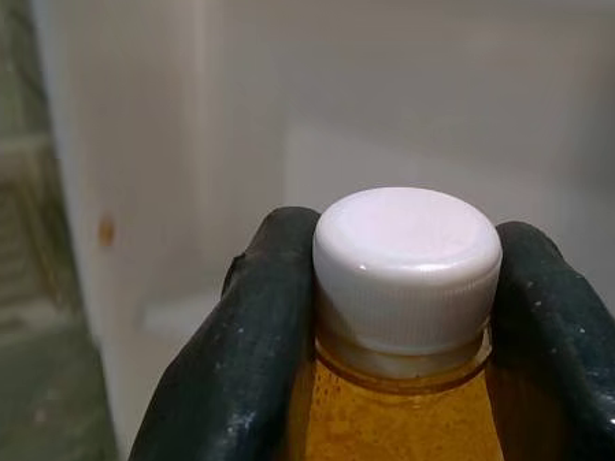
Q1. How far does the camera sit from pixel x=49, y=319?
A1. Its depth is about 0.525 m.

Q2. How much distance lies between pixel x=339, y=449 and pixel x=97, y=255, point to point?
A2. Estimated: 0.237 m.

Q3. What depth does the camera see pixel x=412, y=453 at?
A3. 0.083 m or so.

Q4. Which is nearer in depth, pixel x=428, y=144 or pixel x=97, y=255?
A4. Going with pixel x=428, y=144.

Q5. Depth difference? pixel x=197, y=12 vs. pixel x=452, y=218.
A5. 0.176 m farther.

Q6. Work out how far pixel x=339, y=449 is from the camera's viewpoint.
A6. It's 0.085 m away.

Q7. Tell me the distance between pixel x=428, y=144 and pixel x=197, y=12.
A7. I get 0.124 m.

